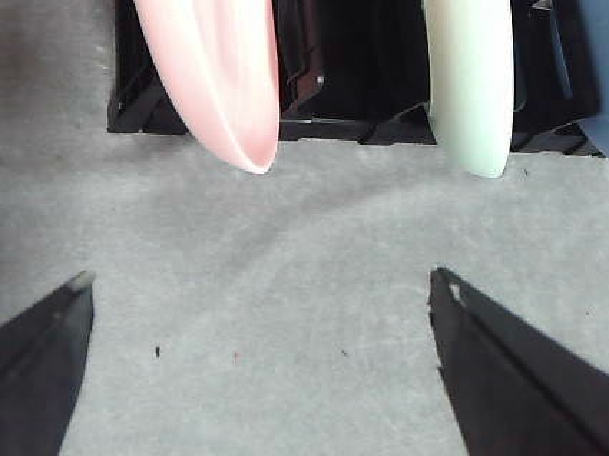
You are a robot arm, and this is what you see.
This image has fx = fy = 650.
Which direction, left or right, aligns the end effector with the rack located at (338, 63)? right
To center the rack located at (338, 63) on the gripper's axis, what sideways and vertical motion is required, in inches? 1.8 inches to the right, 1.2 inches down
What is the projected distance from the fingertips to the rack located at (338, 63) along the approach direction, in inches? about 11.6 inches
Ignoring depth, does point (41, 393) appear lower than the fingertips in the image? yes
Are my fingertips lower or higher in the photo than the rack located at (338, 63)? lower
